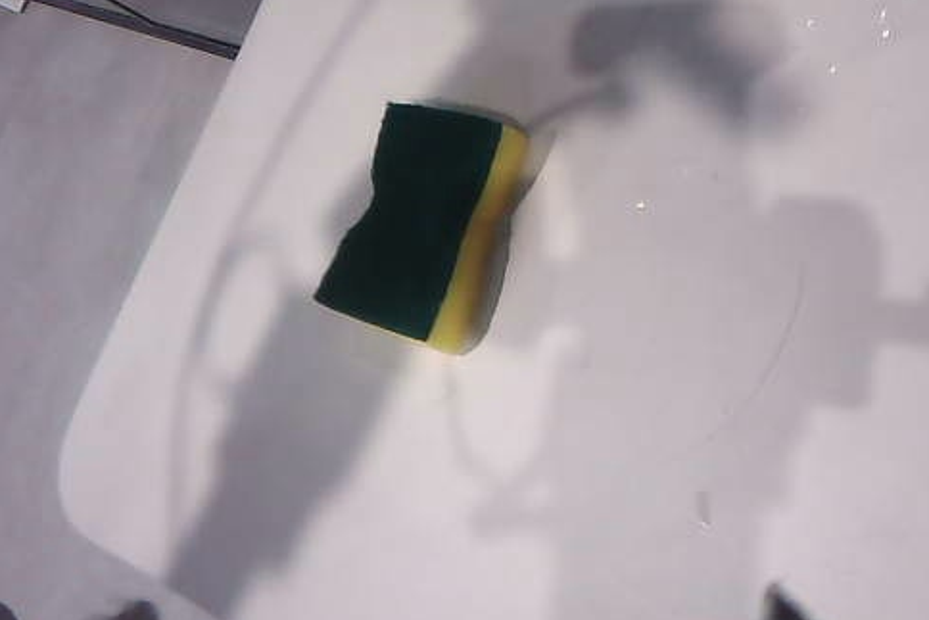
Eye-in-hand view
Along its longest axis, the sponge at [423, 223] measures 10.6 cm.
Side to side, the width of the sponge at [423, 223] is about 7.1 cm.
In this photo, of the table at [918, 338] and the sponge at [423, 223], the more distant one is the sponge.
